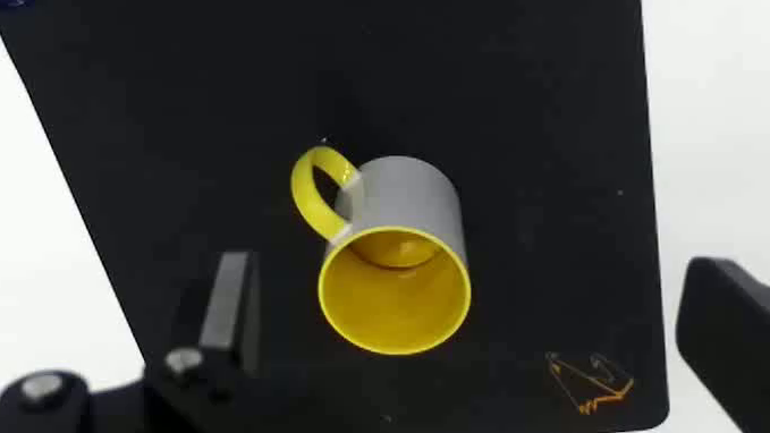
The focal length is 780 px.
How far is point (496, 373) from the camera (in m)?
0.556
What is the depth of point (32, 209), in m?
0.538
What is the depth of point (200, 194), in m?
0.516
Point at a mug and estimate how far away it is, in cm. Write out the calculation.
Position in the image: (394, 288)
Edge pixels: (366, 163), (415, 353)
Apparent size = √((415 - 366)² + (353 - 163)²) = 196 px
Physical size ≈ 11.7 cm
Depth = focal length · physical size / apparent size = 780 · 11.7 / 196 = 46.6 cm
